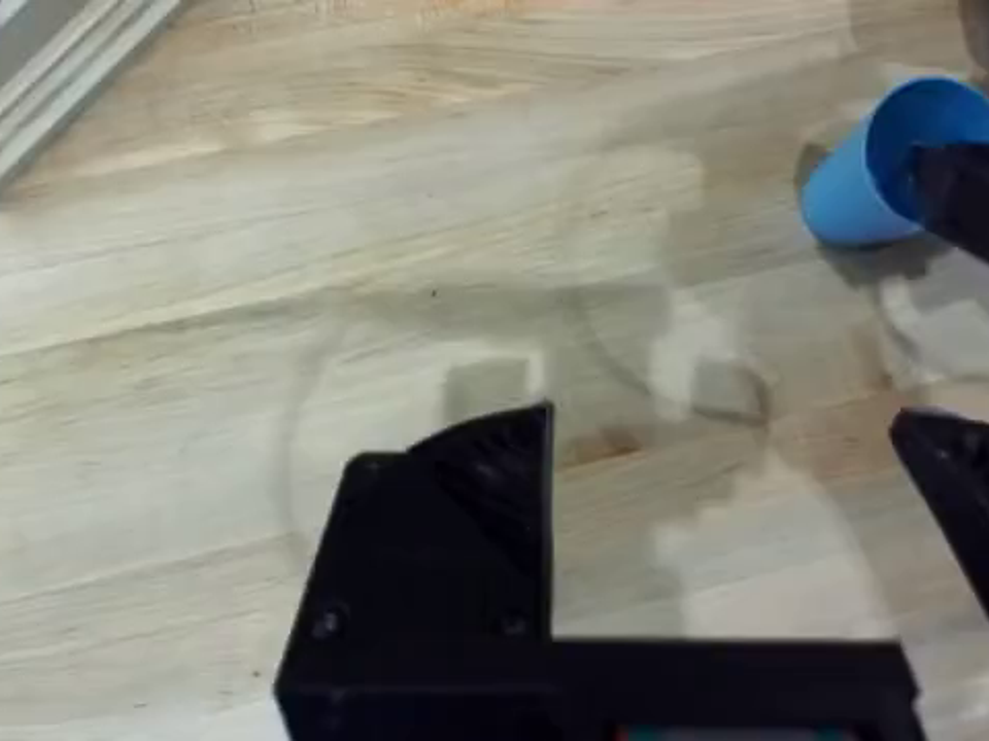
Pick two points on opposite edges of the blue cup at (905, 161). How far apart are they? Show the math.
Real size ≈ 11.3 cm
Edges: (826, 242), (976, 89)
Size in the image = √((976 - 826)² + (242 - 89)²) = 214 px
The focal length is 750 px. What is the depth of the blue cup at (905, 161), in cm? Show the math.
Depth = focal length · real size / size in the image = 750 · 11.3 / 214 = 39.6 cm
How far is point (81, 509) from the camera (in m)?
0.44
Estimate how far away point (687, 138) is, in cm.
46.7
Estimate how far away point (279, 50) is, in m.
0.45
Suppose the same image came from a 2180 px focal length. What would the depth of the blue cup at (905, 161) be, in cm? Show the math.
Depth = focal length · real size / size in the image = 2180 · 11.3 / 214 = 115.1 cm
